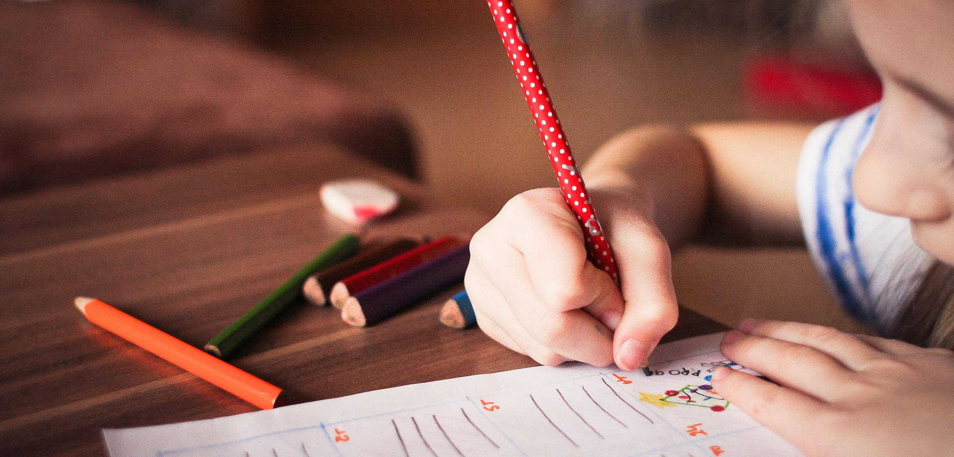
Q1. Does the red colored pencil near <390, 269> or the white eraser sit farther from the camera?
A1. The white eraser is further away.

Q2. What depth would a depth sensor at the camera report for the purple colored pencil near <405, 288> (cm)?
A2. Depth: 33.9 centimeters.

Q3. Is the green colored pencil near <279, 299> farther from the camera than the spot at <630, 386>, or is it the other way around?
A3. The green colored pencil near <279, 299> is farther.

